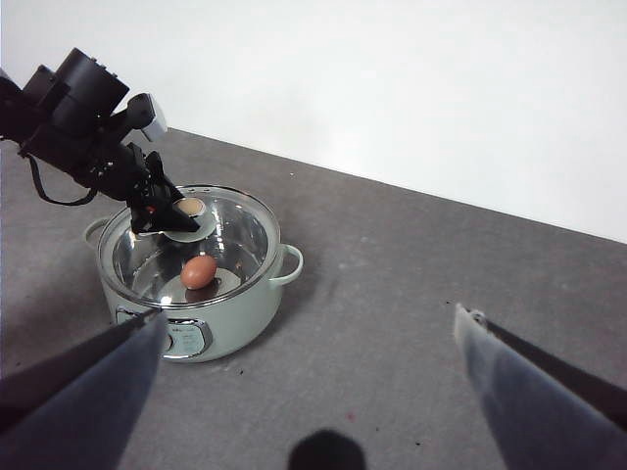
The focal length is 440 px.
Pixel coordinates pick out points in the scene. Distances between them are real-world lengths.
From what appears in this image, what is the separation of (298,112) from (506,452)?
878 millimetres

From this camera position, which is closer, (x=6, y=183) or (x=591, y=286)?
(x=591, y=286)

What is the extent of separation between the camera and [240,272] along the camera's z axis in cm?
68.2

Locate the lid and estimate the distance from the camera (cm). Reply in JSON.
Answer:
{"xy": [236, 230], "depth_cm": 67.3}

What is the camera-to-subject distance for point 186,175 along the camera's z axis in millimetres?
914

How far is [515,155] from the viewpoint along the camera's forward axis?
830mm

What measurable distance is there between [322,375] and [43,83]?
0.470 metres

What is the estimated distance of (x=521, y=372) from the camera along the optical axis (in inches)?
3.98

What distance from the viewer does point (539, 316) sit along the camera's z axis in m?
0.710

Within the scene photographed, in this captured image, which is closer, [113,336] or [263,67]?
[113,336]

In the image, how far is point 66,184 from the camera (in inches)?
34.05

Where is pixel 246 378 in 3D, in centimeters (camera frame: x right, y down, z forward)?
(-10.2, 19.6, 59.9)

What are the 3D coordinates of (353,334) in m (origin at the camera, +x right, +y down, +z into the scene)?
(0.048, 0.151, 0.662)

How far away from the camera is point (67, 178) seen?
2.880ft

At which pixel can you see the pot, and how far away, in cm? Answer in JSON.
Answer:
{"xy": [226, 317], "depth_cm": 54.7}

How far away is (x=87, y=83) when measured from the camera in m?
0.424

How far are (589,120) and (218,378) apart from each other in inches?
28.53

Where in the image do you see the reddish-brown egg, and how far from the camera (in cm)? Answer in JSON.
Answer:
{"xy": [198, 271], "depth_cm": 62.3}

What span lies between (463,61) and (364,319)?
1.546 feet

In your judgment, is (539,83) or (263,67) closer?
(539,83)
